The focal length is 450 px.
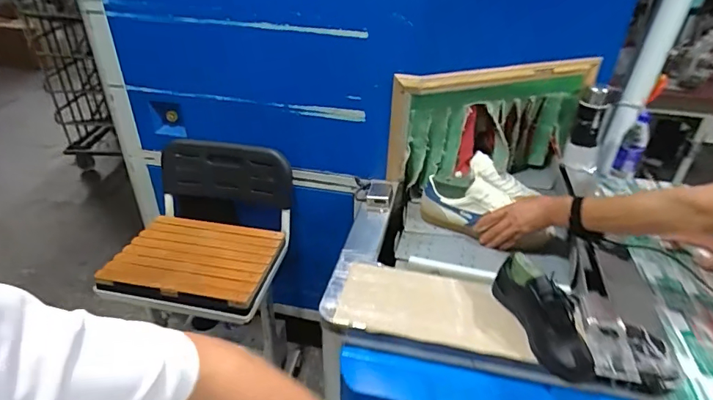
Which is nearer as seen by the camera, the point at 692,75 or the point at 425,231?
the point at 425,231

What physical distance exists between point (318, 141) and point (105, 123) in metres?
1.955

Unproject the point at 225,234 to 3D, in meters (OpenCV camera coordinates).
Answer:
(-0.348, 0.093, 1.185)

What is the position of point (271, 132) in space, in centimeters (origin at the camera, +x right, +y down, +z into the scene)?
(-22.5, -17.8, 118.1)

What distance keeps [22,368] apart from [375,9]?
96.4cm

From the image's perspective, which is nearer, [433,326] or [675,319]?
[433,326]

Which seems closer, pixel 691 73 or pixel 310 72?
pixel 310 72

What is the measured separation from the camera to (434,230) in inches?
42.30

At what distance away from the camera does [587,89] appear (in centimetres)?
115.7

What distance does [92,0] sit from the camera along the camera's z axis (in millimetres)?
1075

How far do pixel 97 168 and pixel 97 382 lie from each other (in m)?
2.679

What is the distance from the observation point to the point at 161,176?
50.77 inches

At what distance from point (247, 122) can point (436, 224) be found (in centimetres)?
56.0

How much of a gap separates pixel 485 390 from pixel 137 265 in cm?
83.0

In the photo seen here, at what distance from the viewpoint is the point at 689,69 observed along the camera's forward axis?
2.060 meters

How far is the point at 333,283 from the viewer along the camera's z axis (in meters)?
0.853

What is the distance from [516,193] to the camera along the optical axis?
1094 mm

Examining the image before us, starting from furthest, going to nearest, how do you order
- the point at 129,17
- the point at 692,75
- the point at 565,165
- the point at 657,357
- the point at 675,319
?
1. the point at 692,75
2. the point at 565,165
3. the point at 129,17
4. the point at 675,319
5. the point at 657,357

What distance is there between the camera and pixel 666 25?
1.167m

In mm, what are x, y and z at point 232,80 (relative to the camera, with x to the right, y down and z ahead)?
(-360, -349, 1296)

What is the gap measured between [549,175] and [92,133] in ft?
7.974

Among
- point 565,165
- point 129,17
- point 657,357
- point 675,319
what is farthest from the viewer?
point 565,165

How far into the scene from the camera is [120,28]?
111.9 centimetres
